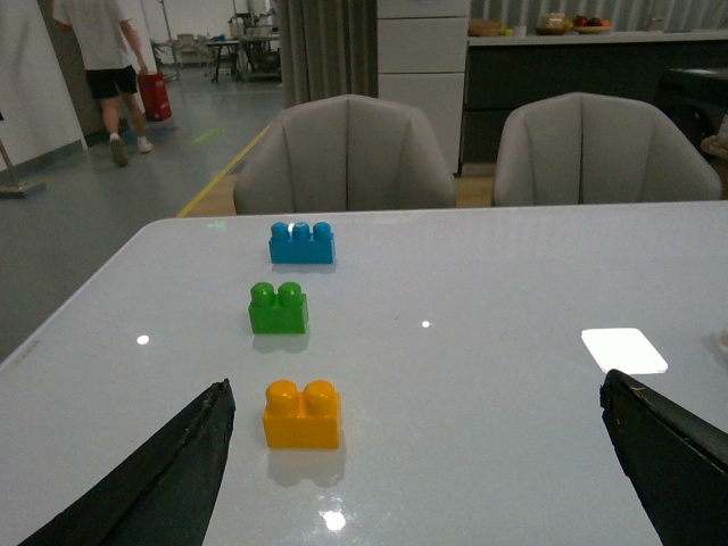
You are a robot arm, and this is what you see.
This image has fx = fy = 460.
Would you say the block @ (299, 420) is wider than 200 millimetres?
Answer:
no
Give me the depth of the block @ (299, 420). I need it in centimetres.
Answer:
Roughly 39 centimetres from the viewpoint.
